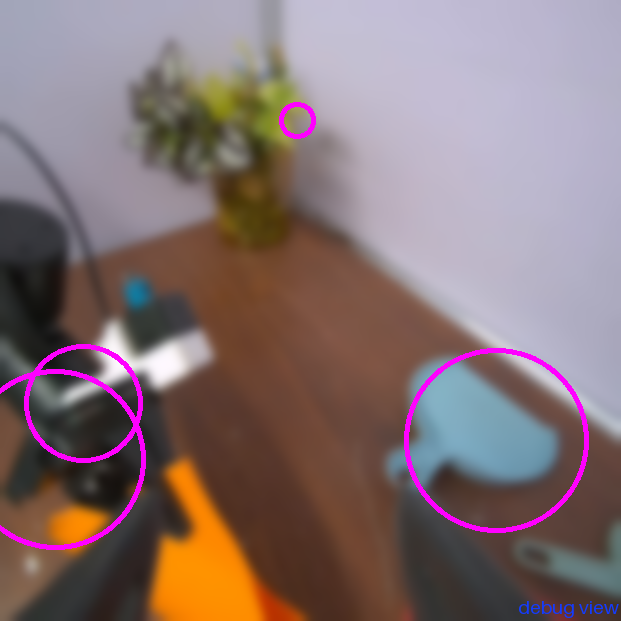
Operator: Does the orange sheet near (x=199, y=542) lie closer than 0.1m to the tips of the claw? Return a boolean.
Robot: False
